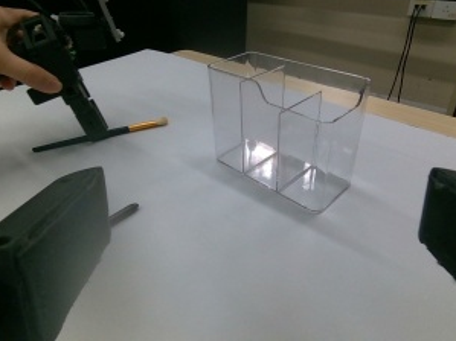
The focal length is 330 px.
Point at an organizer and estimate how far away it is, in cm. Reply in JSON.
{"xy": [293, 162], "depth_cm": 26.5}
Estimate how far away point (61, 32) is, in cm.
31.9
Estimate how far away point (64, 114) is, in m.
0.457
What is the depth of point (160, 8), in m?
1.063
